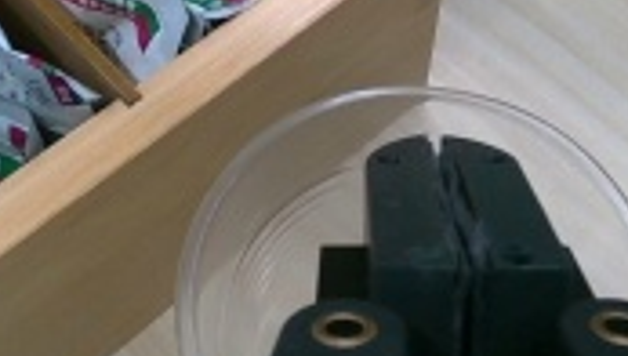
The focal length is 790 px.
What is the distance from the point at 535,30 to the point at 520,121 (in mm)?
106

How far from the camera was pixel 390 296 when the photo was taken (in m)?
0.08

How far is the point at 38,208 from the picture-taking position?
0.14 m

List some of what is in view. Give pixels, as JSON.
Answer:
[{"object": "clear round glass cup", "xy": [288, 205]}]

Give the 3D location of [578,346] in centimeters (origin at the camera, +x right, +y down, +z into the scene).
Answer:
(2.3, 1.5, 6.8)

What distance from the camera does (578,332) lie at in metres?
0.07

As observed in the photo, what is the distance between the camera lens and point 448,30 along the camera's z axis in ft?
0.82

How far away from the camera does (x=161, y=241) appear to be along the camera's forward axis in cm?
18.3

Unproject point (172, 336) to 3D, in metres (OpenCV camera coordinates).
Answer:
(-0.036, 0.041, 0.211)

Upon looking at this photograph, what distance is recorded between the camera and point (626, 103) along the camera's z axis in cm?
23.7

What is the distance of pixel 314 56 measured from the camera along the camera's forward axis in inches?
6.76

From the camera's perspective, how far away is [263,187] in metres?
0.15

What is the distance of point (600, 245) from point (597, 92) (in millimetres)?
120

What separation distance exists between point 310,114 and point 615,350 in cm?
9.7
